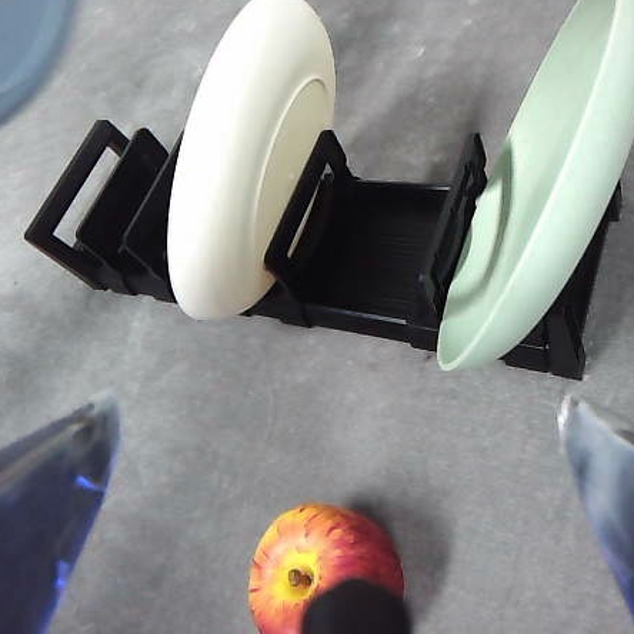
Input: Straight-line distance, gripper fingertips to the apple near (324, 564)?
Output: 19.0 centimetres
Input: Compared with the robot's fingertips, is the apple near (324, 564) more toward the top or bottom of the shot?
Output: bottom
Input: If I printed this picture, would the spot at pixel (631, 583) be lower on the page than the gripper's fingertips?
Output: yes
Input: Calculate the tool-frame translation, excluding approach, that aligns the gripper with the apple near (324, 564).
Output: 0.9 centimetres left, 15.2 centimetres down
